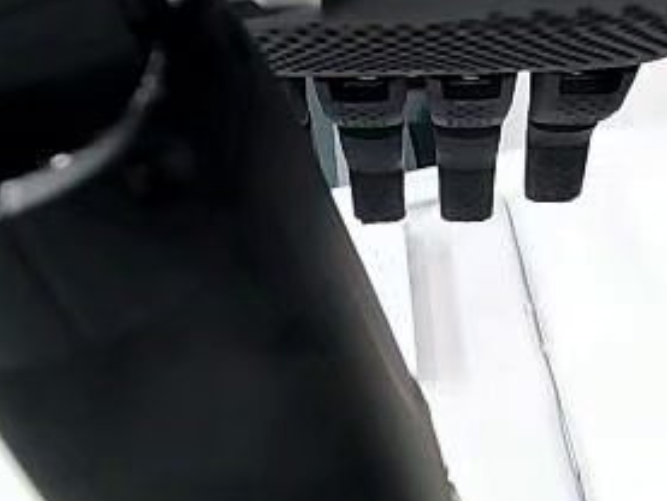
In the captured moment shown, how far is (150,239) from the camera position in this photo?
0.05m

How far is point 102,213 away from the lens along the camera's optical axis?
0.05 metres

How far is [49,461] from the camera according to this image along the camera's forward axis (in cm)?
5.9

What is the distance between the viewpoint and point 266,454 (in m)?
0.06

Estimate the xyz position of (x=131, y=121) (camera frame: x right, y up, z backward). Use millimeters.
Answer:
(-14, 9, -51)

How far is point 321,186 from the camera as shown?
0.208ft

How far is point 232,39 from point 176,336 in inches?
0.89

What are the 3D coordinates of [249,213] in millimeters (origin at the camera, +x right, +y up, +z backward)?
(-6, 3, -55)

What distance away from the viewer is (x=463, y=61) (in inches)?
3.24

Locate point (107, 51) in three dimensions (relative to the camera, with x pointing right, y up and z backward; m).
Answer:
(-0.015, 0.014, -0.052)

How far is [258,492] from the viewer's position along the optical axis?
0.06 m

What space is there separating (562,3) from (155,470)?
5.0cm

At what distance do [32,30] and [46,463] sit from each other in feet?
0.11

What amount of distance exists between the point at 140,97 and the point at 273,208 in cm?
1.2

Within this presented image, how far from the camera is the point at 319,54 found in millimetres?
81

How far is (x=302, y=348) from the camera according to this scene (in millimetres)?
59

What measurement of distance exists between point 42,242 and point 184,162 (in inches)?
0.42
